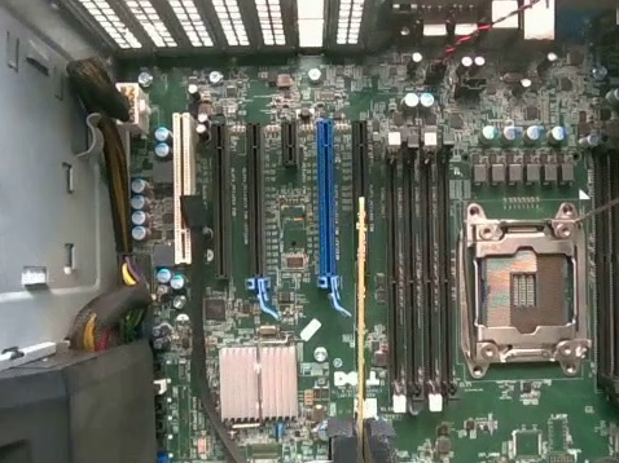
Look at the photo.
Compute the depth of the spot at (549, 26) in camera coordinates. [inches]

approx. 11.0 inches

Compute the depth of the spot at (3, 176) in camera coordinates. [inches]

approx. 7.7 inches

Which is the closer of the two, the spot at (118, 39) or the spot at (380, 458)?

the spot at (380, 458)

The spot at (484, 3): less than 9 inches from camera?

no

the camera and the spot at (73, 454) more than 10 inches apart?

no

